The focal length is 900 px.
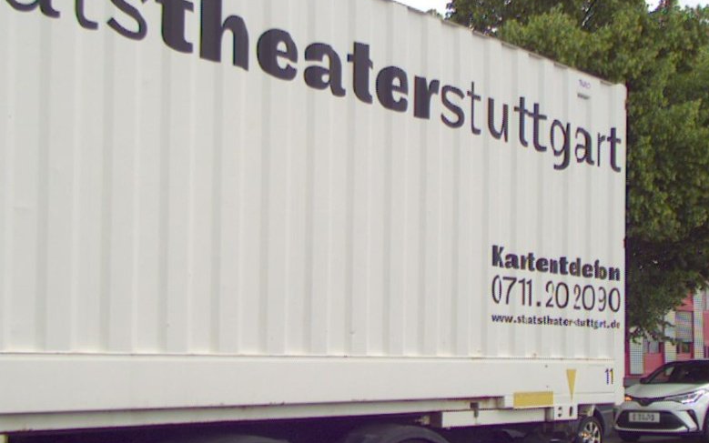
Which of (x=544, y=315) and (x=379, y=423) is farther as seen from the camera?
(x=544, y=315)

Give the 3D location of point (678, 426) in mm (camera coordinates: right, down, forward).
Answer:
(5648, 3462, 15880)

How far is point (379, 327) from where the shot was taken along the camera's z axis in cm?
569

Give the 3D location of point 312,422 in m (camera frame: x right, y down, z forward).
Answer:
(-0.30, 1.38, 6.31)

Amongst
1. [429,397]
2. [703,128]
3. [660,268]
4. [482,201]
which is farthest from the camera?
[660,268]

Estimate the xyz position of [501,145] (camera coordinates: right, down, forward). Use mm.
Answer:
(1054, -512, 6705)

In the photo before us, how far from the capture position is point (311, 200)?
17.7 ft

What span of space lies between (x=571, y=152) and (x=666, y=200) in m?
10.9

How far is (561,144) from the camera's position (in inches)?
282

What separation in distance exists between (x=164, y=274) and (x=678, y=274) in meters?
18.2

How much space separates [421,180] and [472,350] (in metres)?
1.19

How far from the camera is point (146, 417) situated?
179 inches

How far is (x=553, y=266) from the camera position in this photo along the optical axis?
277 inches

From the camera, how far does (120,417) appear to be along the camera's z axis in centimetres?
444

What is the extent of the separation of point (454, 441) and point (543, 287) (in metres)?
1.45

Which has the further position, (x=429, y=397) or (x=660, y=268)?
(x=660, y=268)

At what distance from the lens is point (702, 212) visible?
704 inches

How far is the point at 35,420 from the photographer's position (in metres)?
4.15

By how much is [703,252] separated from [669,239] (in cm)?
370

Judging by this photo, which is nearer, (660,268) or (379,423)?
(379,423)

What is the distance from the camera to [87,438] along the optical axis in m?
5.87

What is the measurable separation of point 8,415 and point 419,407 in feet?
9.26

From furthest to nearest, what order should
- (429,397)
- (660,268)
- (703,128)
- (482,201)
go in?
1. (660,268)
2. (703,128)
3. (482,201)
4. (429,397)
